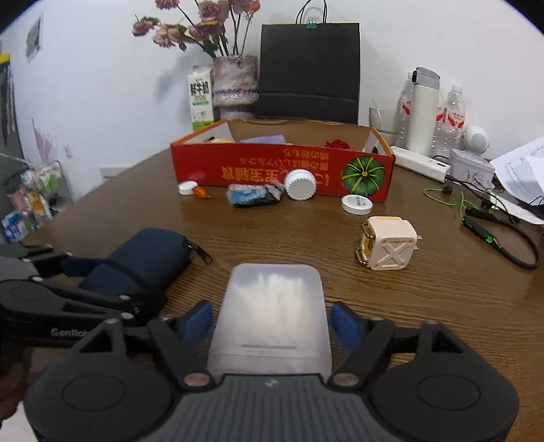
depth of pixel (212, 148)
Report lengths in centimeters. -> 33.2
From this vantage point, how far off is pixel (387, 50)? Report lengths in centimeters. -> 46.9
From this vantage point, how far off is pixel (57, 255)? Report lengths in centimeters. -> 16.4
